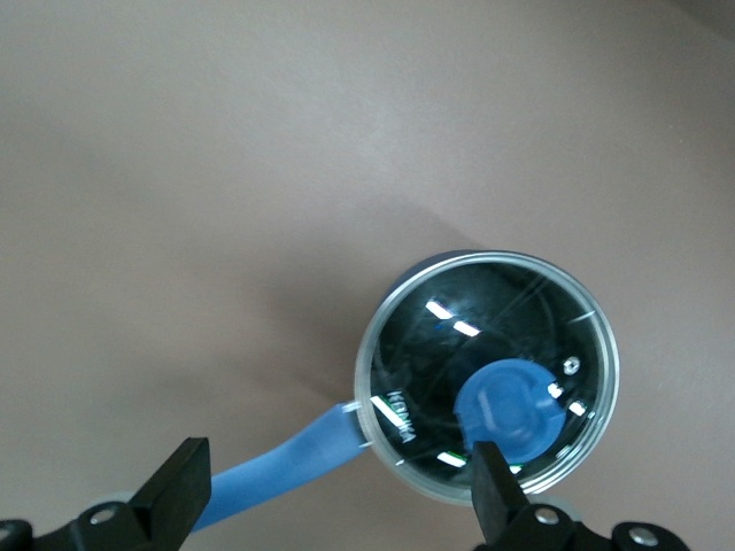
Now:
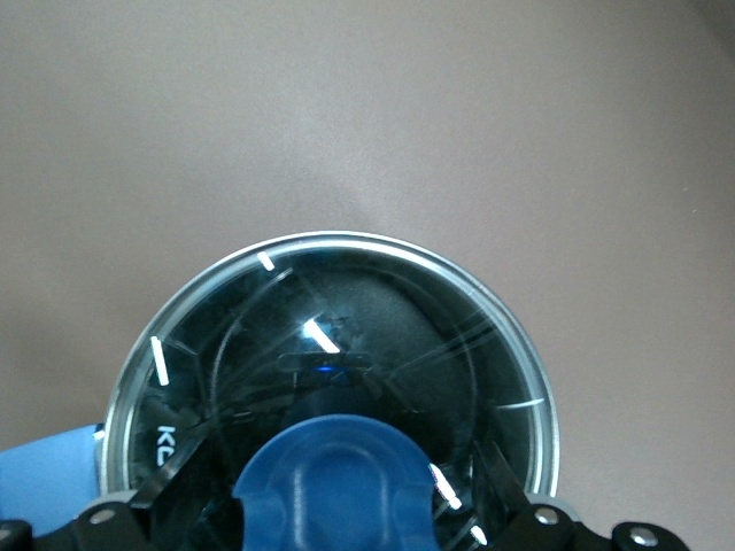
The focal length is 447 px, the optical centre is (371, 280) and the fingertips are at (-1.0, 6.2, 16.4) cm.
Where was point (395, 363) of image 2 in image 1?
[499, 316]
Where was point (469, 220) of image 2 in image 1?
[516, 202]
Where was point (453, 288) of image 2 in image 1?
[523, 267]
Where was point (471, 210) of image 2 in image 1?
[515, 194]
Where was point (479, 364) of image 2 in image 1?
[548, 297]
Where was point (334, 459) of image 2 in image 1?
[498, 382]
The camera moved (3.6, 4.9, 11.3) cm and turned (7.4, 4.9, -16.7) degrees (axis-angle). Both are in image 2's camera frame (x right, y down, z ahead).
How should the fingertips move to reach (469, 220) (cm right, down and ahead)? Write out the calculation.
In image 1: (516, 202)
Lens distortion: small
With the camera's turn undone = (516, 202) rotated by (-7.4, -4.9, 16.7) degrees = (482, 299)
Parallax in y = 299 − 220 = 79 px
Pixels from centre = 299 − 280 = 19 px
Depth = (focal length × move down − pixels from centre × move ahead) ÷ parallax = (447 × 4.9 − 19 × 11.3) ÷ 79 = (2190.3 − 214.7) ÷ 79 = 1975.6 ÷ 79 = 25.0 cm
Right of the camera = (x − centre x) × depth ÷ focal length = (469 − 371) × 25.0 ÷ 447 = 5.5 cm
Down from the camera = (y − centre y) × depth ÷ focal length = (220 − 280) × 25.0 ÷ 447 = -3.4 cm
From the fingertips = (right, down, depth) − fingertips = (5.5, -3.4, 25.0) − (-1.0, 6.2, 16.4) = (6.5, -9.6, 8.6) cm
Between the fingers? no
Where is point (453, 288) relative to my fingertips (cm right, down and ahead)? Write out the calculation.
In image 1: (523, 267)
Lens distortion: small
With the camera's turn undone = (523, 267) rotated by (-7.4, -4.9, 16.7) degrees = (472, 362)
Parallax in y = 362 − 288 = 74 px
Pixels from centre = 362 − 280 = 82 px
Depth = (focal length × move down − pixels from centre × move ahead) ÷ parallax = (447 × 4.9 − 82 × 11.3) ÷ 74 = (2190.3 − 926.6) ÷ 74 = 1263.7 ÷ 74 = 17.1 cm
Right of the camera = (x − centre x) × depth ÷ focal length = (453 − 371) × 17.1 ÷ 447 = 3.1 cm
Down from the camera = (y − centre y) × depth ÷ focal length = (288 − 280) × 17.1 ÷ 447 = 0.3 cm
From the fingertips = (right, down, depth) − fingertips = (3.1, 0.3, 17.1) − (-1.0, 6.2, 16.4) = (4.1, -5.9, 0.7) cm
Between the fingers? no
